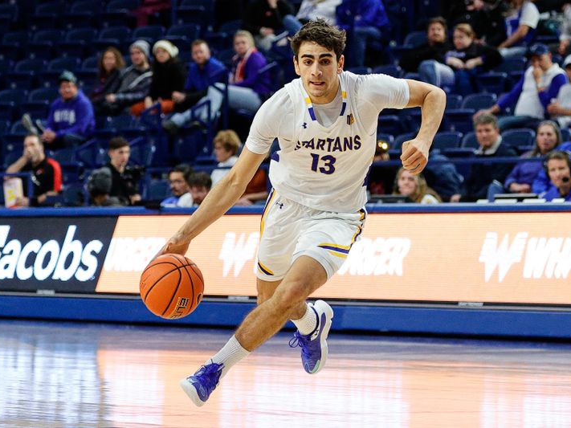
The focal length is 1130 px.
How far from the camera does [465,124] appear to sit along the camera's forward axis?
48.7 ft

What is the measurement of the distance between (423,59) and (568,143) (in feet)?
12.8

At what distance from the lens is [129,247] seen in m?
12.8

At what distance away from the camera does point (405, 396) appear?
643cm

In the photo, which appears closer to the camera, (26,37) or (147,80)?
(147,80)

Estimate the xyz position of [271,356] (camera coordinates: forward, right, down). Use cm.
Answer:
(924, -12, 116)

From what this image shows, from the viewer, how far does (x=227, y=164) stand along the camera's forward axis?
44.4 feet

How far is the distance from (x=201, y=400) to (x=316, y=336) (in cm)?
165

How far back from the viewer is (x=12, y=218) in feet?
45.6

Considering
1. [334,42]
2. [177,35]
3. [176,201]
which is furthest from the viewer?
[177,35]

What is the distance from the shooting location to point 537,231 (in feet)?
34.8

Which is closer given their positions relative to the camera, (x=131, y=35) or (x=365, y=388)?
(x=365, y=388)

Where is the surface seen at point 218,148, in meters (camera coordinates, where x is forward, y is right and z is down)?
(13.60, -0.80, -0.79)

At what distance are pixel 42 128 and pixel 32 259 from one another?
5320 millimetres

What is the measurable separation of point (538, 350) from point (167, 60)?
9.05m

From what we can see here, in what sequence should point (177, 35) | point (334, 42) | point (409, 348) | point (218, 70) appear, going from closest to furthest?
point (334, 42) → point (409, 348) → point (218, 70) → point (177, 35)

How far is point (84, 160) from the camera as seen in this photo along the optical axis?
1738 centimetres

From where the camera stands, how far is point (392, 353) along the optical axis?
9443mm

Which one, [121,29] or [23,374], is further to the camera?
[121,29]

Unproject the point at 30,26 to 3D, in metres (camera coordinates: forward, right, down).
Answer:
(23.03, -5.16, -3.81)

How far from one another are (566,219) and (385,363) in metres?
2.89

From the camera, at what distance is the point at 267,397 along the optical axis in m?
6.32

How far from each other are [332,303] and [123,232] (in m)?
2.82
